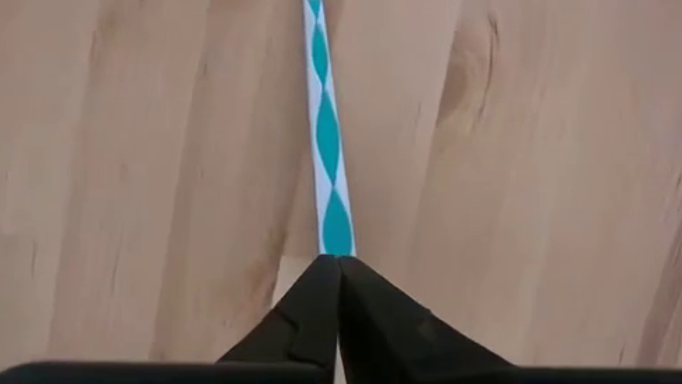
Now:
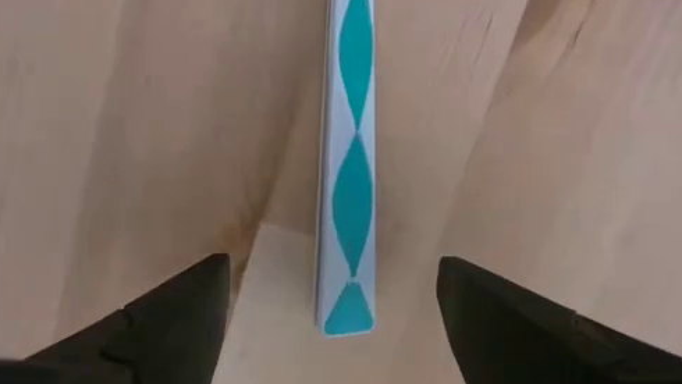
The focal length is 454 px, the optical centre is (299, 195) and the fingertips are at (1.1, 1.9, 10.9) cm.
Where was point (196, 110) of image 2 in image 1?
[233, 186]
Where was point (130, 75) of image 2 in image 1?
[192, 166]
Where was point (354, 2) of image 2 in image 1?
[322, 108]
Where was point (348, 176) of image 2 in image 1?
[332, 216]
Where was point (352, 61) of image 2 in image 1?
[325, 145]
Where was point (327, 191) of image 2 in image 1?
[318, 226]
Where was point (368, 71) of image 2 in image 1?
[337, 148]
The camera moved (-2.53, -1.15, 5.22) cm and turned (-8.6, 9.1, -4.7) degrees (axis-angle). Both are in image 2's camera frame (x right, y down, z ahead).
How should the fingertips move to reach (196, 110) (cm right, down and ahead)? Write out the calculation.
Same point in image 1: (233, 186)
Lens distortion: small
With the camera's turn undone = (233, 186) rotated by (8.6, -9.1, 4.7) degrees = (159, 107)
Shift in x = 159 - 196 = -37 px
Pixels from centre = 159 - 299 = -140 px
Depth = (focal length × move right - pixels from centre × move ahead) / shift = (454 × (-2.53) - (-140) × 5.22) / (-37) = (-1148.62 - (-730.8)) / (-37) = -417.82 / (-37) = 11.3 cm
Right of the camera = (x - centre x) × depth / focal length = (196 - 299) × 11.3 / 454 = -2.6 cm
Down from the camera = (y - centre y) × depth / focal length = (110 - 195) × 11.3 / 454 = -2.1 cm
Offset = (right, down, depth) - fingertips = (-2.6, -2.1, 11.3) - (1.1, 1.9, 10.9) = (-3.7, -4.0, 0.4) cm
Between the fingers? no
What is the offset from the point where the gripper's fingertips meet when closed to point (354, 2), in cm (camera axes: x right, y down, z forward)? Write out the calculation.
Same point in image 1: (322, 108)
Lens distortion: small
With the camera's turn undone = (322, 108) rotated by (8.6, -9.1, 4.7) degrees = (259, 33)
Shift in x = 259 - 354 = -95 px
Pixels from centre = 259 - 299 = -40 px
Depth = (focal length × move right - pixels from centre × move ahead) / shift = (454 × (-2.53) - (-40) × 5.22) / (-95) = (-1148.62 - (-208.8)) / (-95) = -939.82 / (-95) = 9.9 cm
Right of the camera = (x - centre x) × depth / focal length = (354 - 299) × 9.9 / 454 = 1.2 cm
Down from the camera = (y - centre y) × depth / focal length = (2 - 195) × 9.9 / 454 = -4.2 cm
Offset = (right, down, depth) - fingertips = (1.2, -4.2, 9.9) - (1.1, 1.9, 10.9) = (0.1, -6.1, -1.0) cm
Between the fingers? no
